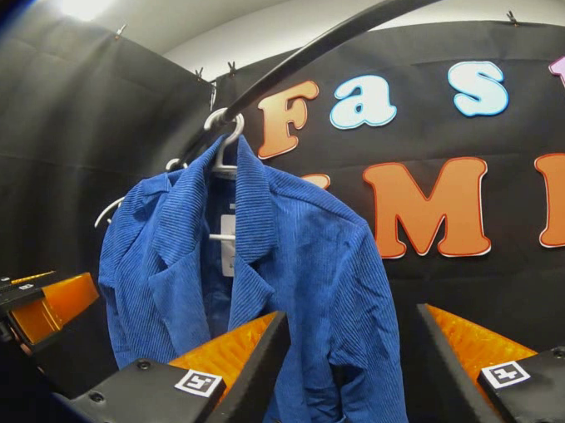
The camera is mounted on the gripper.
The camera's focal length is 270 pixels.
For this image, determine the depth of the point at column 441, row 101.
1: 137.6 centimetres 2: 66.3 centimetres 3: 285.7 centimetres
2

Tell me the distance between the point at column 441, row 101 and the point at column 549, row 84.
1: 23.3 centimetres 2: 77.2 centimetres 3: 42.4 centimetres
3

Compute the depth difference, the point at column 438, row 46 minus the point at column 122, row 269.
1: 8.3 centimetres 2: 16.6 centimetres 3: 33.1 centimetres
3

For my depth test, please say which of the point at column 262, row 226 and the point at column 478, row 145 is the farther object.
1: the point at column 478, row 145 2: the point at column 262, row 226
1

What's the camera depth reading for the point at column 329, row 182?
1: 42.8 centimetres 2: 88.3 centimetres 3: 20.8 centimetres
2

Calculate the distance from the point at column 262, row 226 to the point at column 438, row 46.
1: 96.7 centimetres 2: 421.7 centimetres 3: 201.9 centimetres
1

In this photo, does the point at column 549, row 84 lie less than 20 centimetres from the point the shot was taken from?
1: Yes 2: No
2

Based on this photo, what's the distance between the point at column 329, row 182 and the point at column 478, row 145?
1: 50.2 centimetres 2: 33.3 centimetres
1

